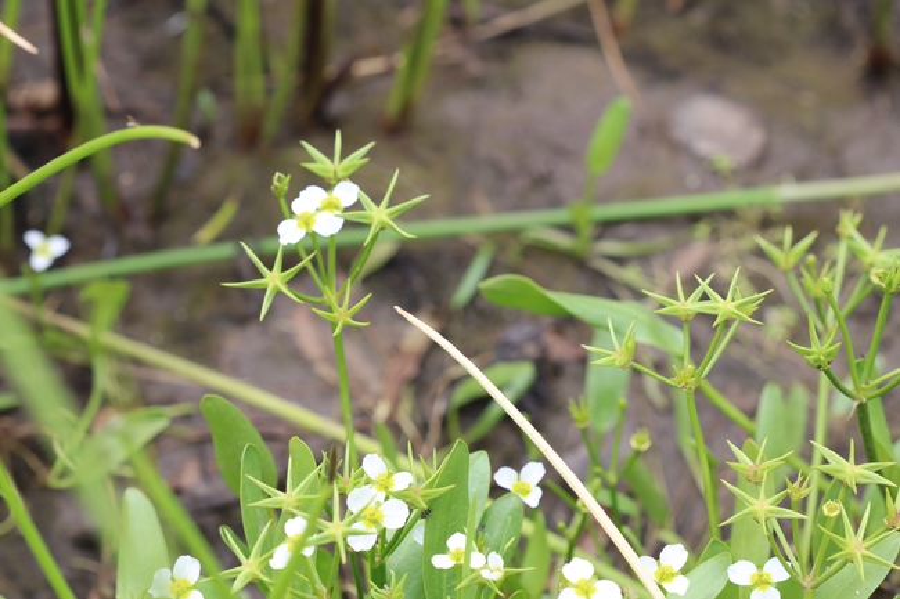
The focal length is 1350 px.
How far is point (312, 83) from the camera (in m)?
0.384
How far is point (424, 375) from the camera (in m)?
0.353
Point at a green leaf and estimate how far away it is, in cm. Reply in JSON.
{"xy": [583, 310], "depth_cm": 25.6}
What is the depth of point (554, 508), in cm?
32.1
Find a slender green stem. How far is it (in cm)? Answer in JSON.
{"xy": [704, 466], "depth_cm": 21.7}
